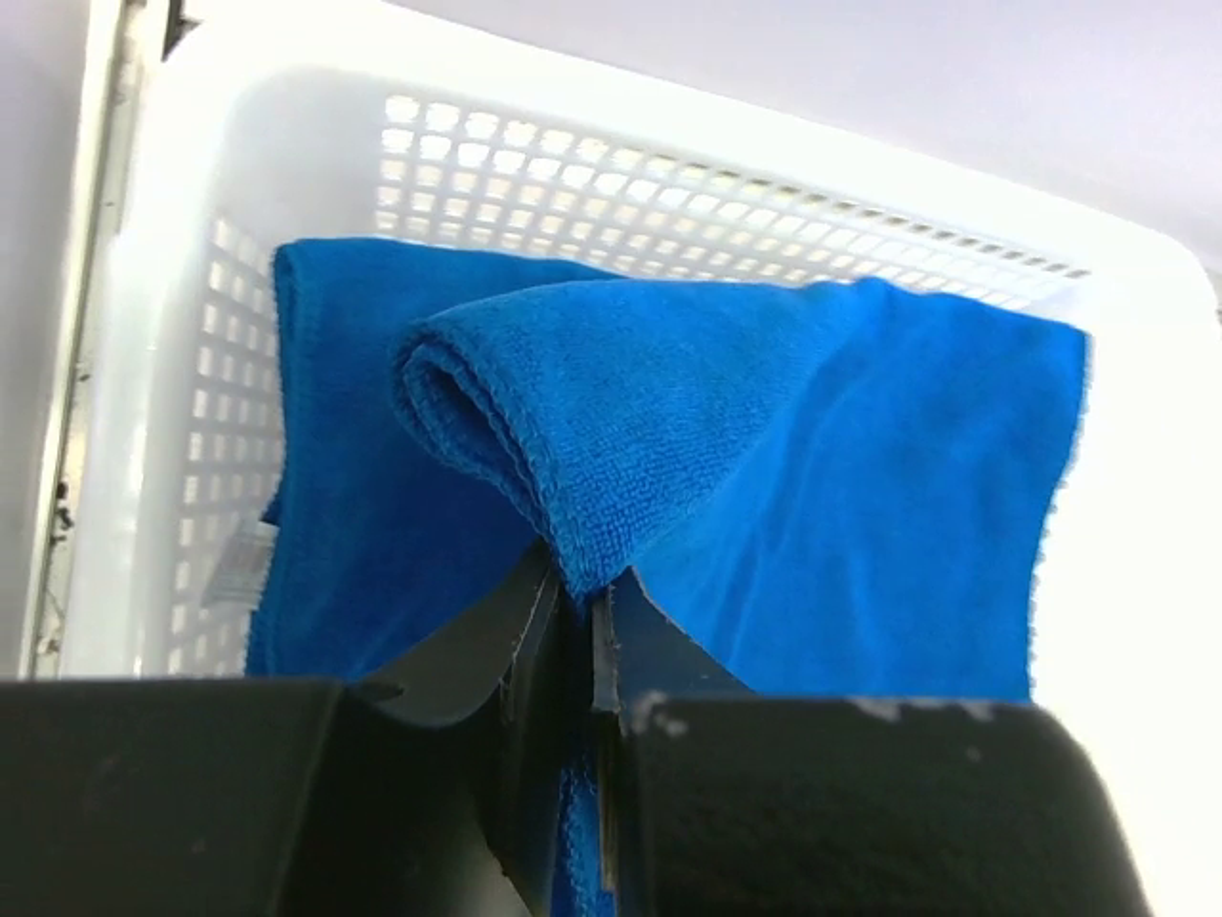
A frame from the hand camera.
What is the true length of the small white tag, not its size in pixels? -> It's 2.3 centimetres long.
Please tell me whether the blue towel at (821, 467) or the small white tag is farther from the camera. -> Looks like the blue towel.
